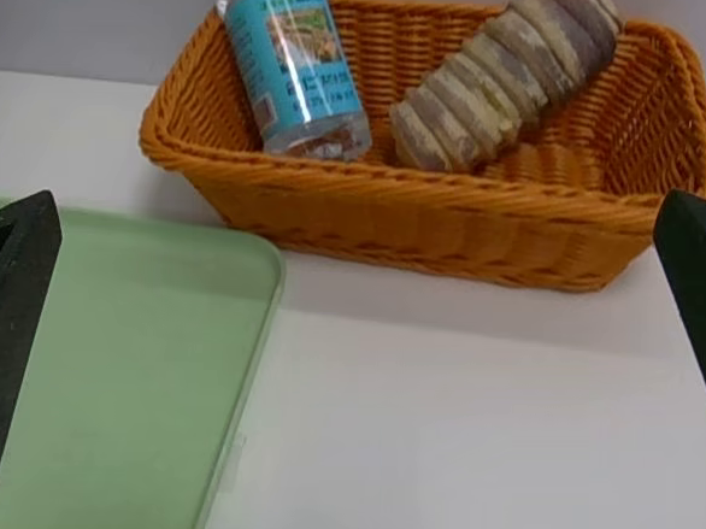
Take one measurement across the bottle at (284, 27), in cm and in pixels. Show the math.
Actual span: about 6.0 cm
Edge pixels: (233, 45), (330, 13)
Span in the image = sqrt((330 - 233)^2 + (45 - 13)^2) = 102 px
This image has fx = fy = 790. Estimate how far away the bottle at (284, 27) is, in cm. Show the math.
Depth = focal length * actual span / span in the image = 790 * 6.0 / 102 = 46.5 cm
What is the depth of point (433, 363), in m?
0.406
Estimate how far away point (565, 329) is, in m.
0.420
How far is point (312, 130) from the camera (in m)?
0.447
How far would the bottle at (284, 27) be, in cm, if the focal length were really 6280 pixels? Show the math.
Depth = focal length * actual span / span in the image = 6280 * 6.0 / 102 = 369.4 cm
